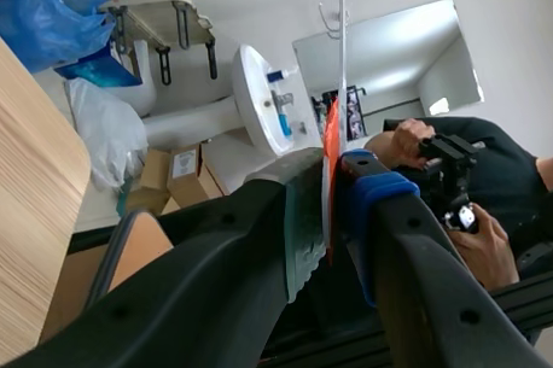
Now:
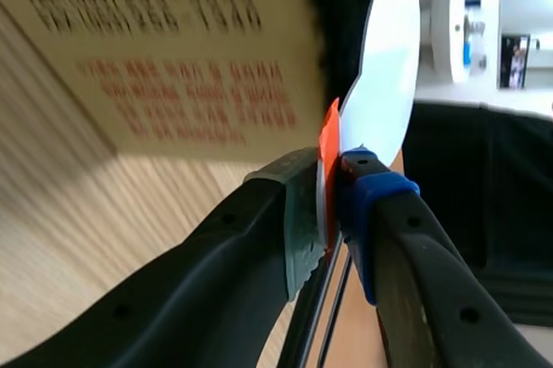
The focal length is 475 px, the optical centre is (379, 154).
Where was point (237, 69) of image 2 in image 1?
out of view
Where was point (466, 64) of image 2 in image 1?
[287, 134]
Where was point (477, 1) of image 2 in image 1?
[279, 75]
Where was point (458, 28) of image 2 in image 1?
[268, 104]
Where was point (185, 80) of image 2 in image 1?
out of view
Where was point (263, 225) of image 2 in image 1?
on the gripper
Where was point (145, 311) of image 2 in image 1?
on the gripper
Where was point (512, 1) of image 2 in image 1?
[312, 66]
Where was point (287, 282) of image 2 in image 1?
on the gripper
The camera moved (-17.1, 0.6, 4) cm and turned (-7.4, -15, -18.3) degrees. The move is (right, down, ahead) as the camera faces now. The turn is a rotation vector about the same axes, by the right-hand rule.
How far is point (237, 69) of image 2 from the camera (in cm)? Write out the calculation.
In image 1: out of view, so can't triangulate
Depth ≈ 13.8 cm
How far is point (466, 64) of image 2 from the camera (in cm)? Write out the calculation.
In image 1: (287, 134)
Lens distortion: small
Corrected for the turn = (287, 134) rotated by (7.4, 15, 18.3) degrees = (431, 65)
Shift in x = 431 - 466 = -35 px
Pixels from centre = 431 - 379 = 52 px
Depth = (focal length × move right - pixels from centre × move ahead) / shift = (475 × (-17.1) - 52 × 4) / (-35) = (-8122.5 - 208) / (-35) = -8330.5 / (-35) = 238.0 cm
